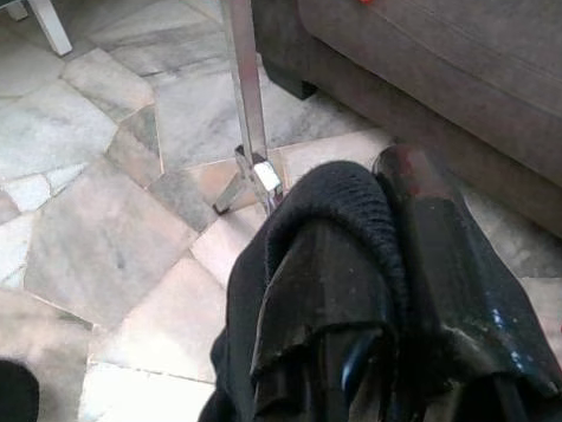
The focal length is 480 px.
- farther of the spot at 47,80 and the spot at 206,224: The spot at 47,80.
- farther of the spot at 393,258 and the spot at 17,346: The spot at 17,346.
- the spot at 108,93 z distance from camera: 116.0 cm.
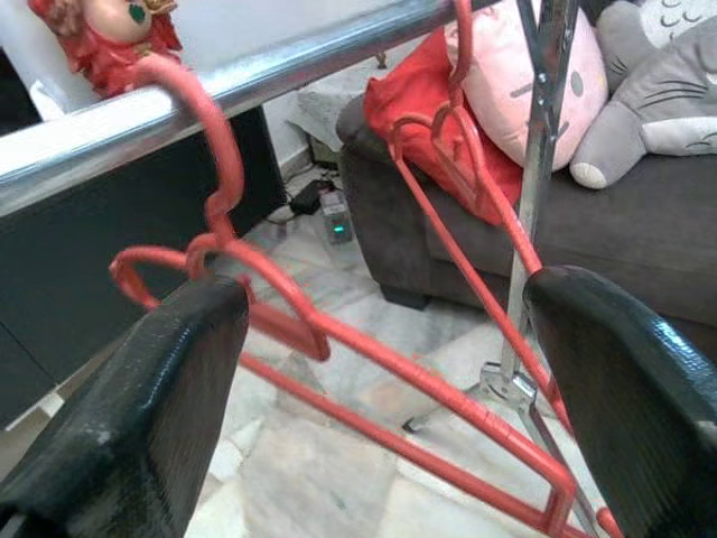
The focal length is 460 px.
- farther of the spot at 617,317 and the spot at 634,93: The spot at 634,93.
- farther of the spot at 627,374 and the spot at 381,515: The spot at 381,515.
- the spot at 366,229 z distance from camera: 111.2 cm.
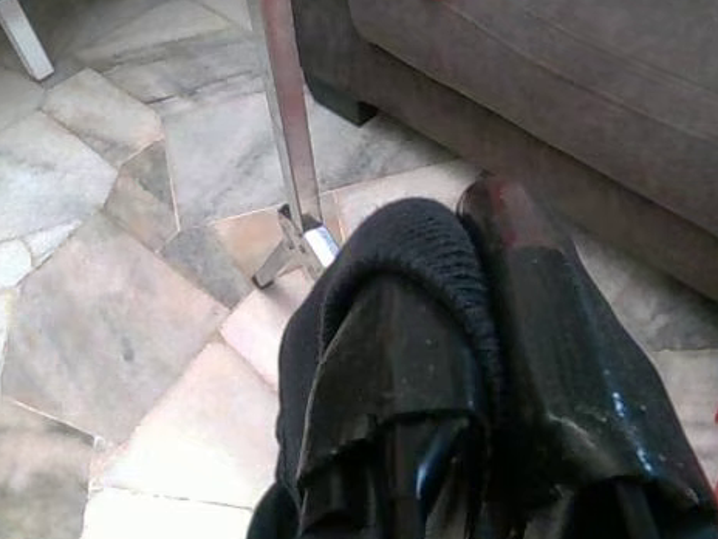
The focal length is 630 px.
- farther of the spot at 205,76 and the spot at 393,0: The spot at 205,76.
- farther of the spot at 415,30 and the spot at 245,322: The spot at 245,322.
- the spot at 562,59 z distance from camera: 63.7 cm.
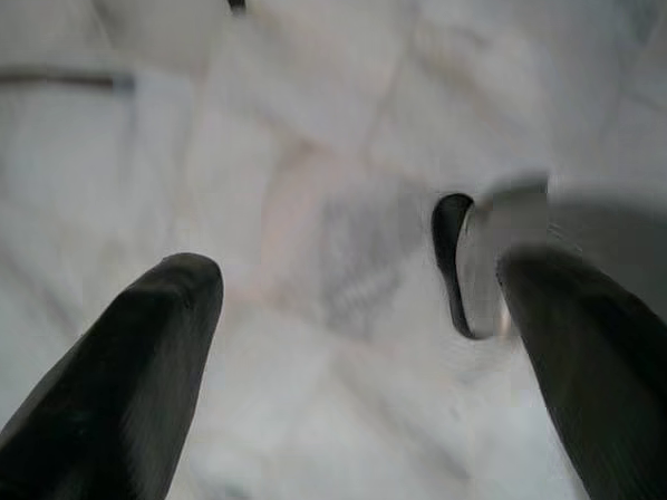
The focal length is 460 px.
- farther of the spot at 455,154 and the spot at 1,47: The spot at 1,47.
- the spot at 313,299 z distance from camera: 64.6 cm.
